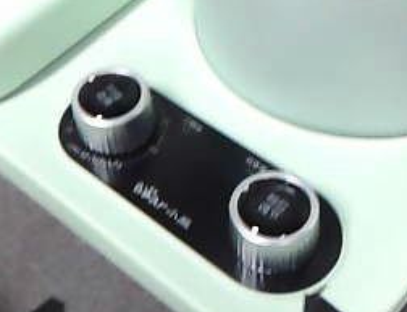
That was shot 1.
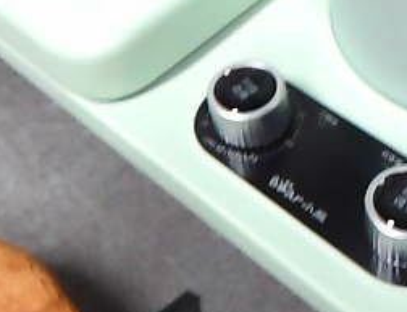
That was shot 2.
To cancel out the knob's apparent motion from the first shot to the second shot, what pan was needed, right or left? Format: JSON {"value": "right"}
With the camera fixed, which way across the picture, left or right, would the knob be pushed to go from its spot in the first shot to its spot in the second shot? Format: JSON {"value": "right"}
